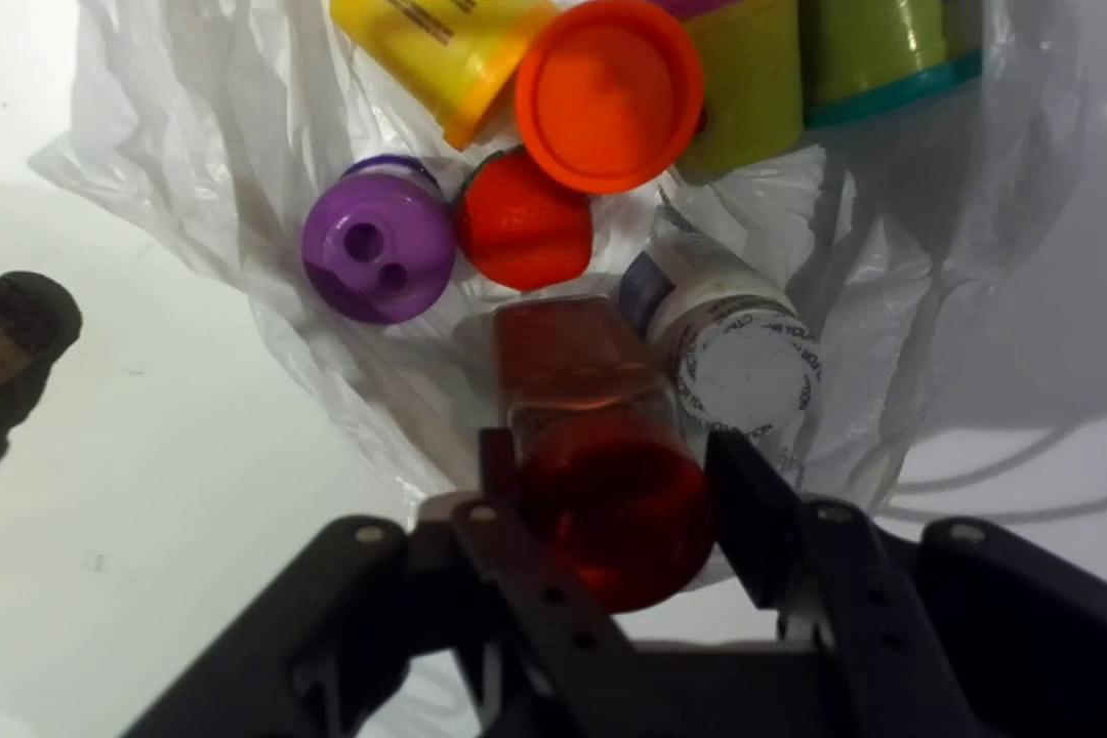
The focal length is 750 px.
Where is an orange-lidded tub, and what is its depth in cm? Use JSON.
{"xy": [609, 97], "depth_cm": 20.8}
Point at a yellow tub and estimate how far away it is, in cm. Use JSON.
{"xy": [443, 47], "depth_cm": 21.0}
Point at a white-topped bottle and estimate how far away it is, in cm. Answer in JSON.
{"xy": [746, 372], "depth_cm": 20.8}
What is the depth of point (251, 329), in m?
0.292
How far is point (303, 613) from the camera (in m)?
0.099
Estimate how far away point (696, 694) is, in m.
0.088
